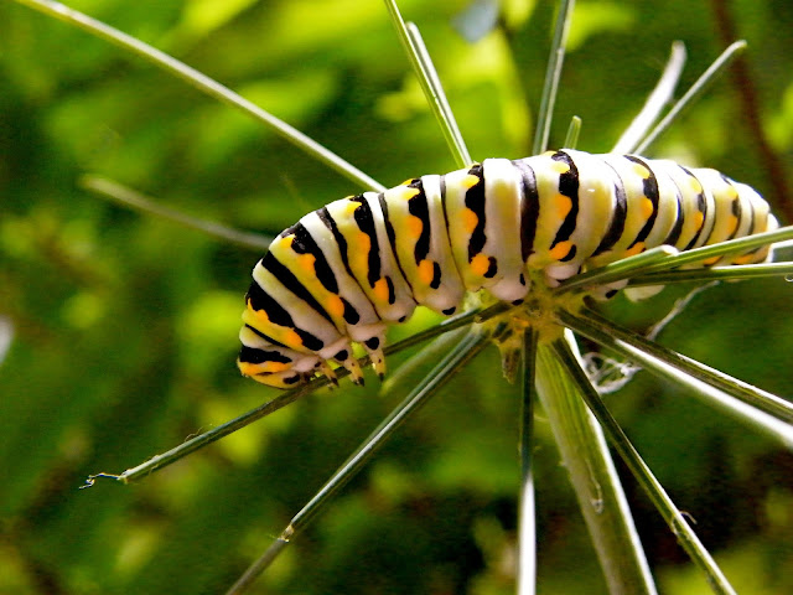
At what distance from the camera does the green plant stem seen at <284, 401> appear? No need to be exact. 10 cm
Where along the depth axis is the surface at <514, 265>, counting from the camera? No need to be exact. 11 cm
Check: the surface at <540, 195> nearer than 21 cm to camera? yep
Estimate depth: the surface at <416, 265>. No need to be exact. 11 cm
Say how far the green plant stem seen at <284, 401> is from the surface at <514, 265>. No need to be exact. 2 cm
